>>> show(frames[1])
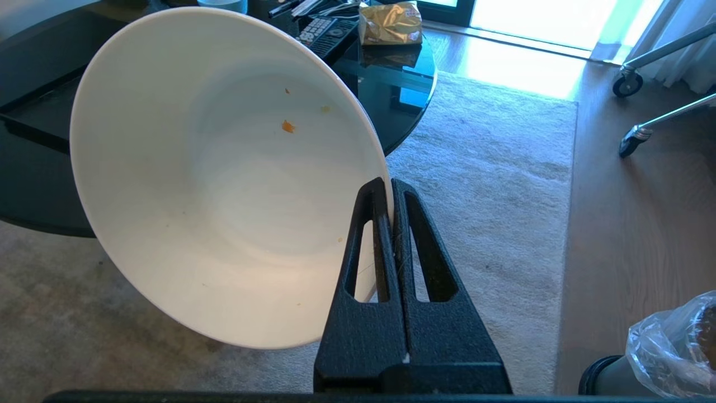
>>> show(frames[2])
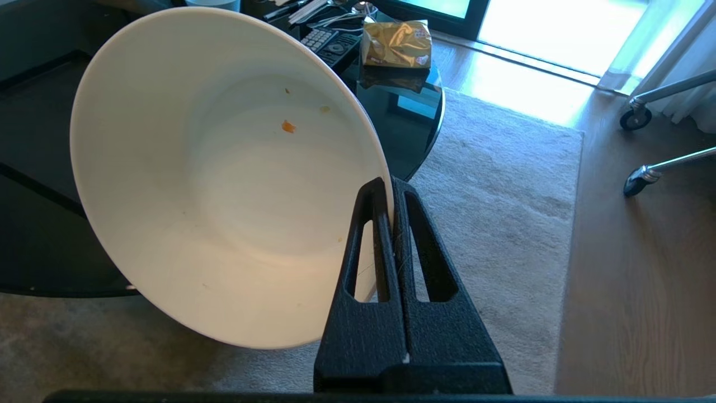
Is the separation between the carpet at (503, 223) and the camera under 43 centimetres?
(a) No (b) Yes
a
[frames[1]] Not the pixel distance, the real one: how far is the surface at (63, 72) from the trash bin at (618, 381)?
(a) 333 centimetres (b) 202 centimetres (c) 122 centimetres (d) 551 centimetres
c
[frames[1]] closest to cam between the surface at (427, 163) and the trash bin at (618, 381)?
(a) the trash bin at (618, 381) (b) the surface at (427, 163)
a
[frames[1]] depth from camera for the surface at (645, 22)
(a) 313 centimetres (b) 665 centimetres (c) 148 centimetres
c
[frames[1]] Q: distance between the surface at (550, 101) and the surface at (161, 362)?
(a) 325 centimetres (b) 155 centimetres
b
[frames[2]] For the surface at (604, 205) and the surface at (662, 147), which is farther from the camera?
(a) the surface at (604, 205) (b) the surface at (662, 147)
b
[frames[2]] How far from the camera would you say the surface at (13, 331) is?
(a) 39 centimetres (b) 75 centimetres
b
